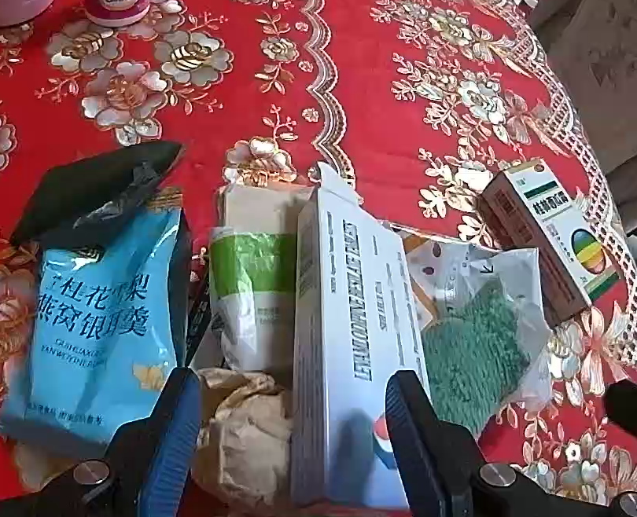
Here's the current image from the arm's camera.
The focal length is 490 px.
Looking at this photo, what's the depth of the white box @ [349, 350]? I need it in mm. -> It's roughly 142 mm from the lens.
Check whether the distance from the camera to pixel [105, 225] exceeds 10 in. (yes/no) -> No
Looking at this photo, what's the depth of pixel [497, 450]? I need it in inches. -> It's 9.2 in away.
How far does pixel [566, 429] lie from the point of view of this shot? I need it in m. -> Maybe 0.253 m.
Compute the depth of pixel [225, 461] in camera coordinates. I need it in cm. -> Roughly 12.3 cm.
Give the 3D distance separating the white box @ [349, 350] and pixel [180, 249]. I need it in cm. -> approx 9.1 cm
